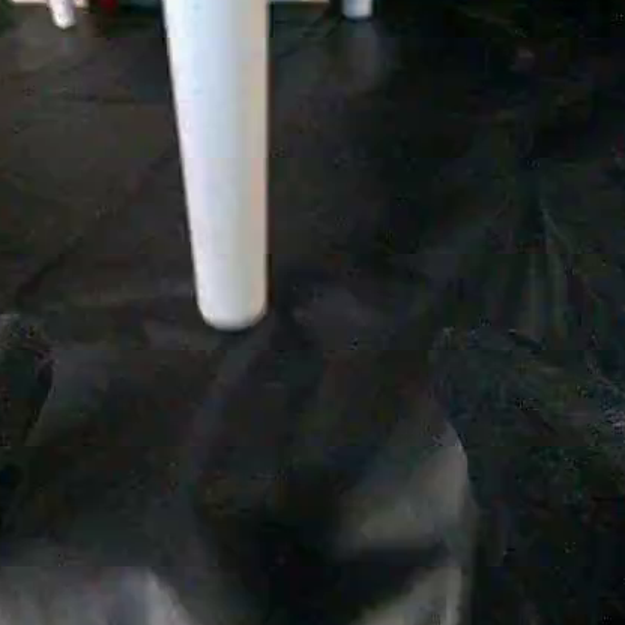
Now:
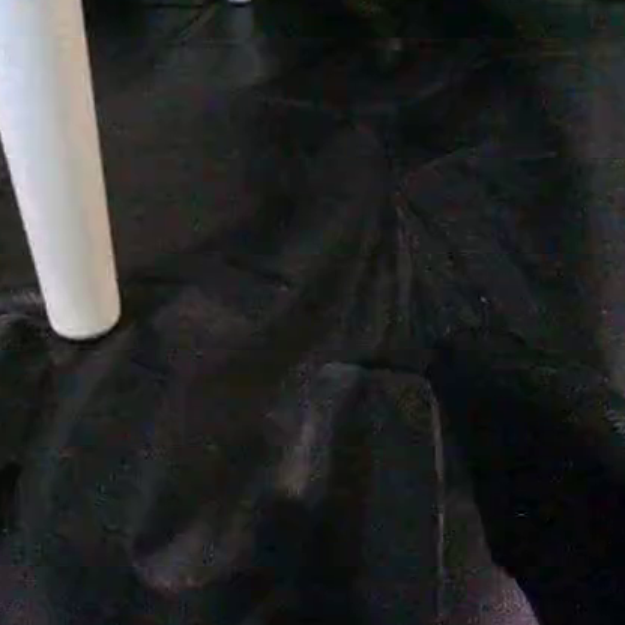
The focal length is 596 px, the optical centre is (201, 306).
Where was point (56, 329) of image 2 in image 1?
[206, 318]
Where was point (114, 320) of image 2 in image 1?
[261, 311]
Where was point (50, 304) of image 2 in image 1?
[203, 293]
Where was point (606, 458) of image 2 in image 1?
on the gripper
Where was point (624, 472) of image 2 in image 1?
on the gripper
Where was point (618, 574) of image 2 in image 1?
on the gripper
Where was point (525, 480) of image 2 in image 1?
on the gripper
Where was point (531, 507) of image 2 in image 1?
on the gripper
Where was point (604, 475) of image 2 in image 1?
on the gripper
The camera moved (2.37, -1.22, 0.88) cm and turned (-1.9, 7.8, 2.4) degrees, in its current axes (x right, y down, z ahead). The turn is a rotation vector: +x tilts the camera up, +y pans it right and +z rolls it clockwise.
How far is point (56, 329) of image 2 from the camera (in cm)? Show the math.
Same point in image 1: (206, 318)
Lens distortion: small
With the camera's turn undone = (206, 318) rotated by (1.9, -7.8, -2.4) degrees = (125, 300)
Shift in x = 125 - 56 = 69 px
Pixels from centre = 125 - 201 = -76 px
Depth = (focal length * move right - pixels from centre * move ahead) / shift = (596 * 2.37 - (-76) * 0.88) / 69 = (1412.52 - (-66.88)) / 69 = 1479.4 / 69 = 21.4 cm
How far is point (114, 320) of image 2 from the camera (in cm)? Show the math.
Same point in image 1: (261, 311)
Lens distortion: small
With the camera's turn undone = (261, 311) rotated by (1.9, -7.8, -2.4) degrees = (179, 290)
Shift in x = 179 - 114 = 65 px
Pixels from centre = 179 - 201 = -22 px
Depth = (focal length * move right - pixels from centre * move ahead) / shift = (596 * 2.37 - (-22) * 0.88) / 65 = (1412.52 - (-19.36)) / 65 = 1431.88 / 65 = 22.0 cm
